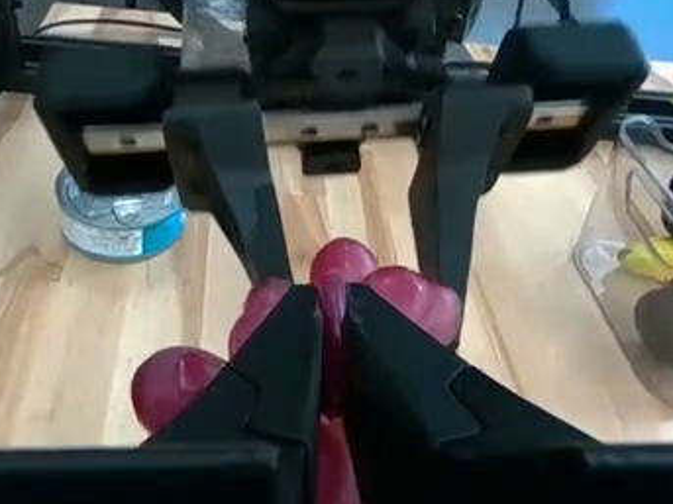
Hey, which is nearer the camera, the spot at 479,301 or the spot at 267,334?
[1] the spot at 479,301
[2] the spot at 267,334
Answer:
2
quick q: the spot at 369,36 under 300 millimeters from the cam?
[1] Yes
[2] No
Answer:
1
How far is the spot at 373,242 from me, looking through this camera?
[1] 460 millimeters
[2] 787 millimeters
Answer:
1
I need to know if the spot at 230,14 is closer than 200 millimeters to the camera.
[1] Yes
[2] No
Answer:
2
Checking: how far is the spot at 436,151 from my camera right now?
[1] 108 millimeters
[2] 34 millimeters
[3] 193 millimeters
[4] 60 millimeters
Answer:
3
What's the camera's distance to the spot at 150,73?
[1] 259 millimeters
[2] 184 millimeters
Answer:
2
dist the spot at 267,334 to the spot at 373,242?
[1] 191 millimeters
[2] 378 millimeters
[3] 97 millimeters
[4] 49 millimeters
Answer:
2
